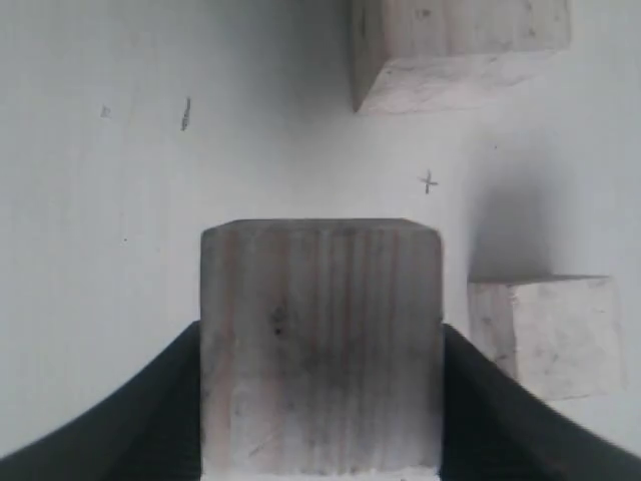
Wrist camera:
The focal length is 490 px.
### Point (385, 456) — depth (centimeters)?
6.6 centimeters

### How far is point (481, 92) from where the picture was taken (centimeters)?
19.3 centimeters

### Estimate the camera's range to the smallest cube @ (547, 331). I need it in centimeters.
17.1 centimeters

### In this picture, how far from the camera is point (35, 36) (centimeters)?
20.6 centimeters

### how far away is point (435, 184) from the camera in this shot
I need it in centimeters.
21.1 centimeters

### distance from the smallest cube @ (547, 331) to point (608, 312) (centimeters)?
2.3 centimeters

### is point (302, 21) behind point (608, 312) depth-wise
yes

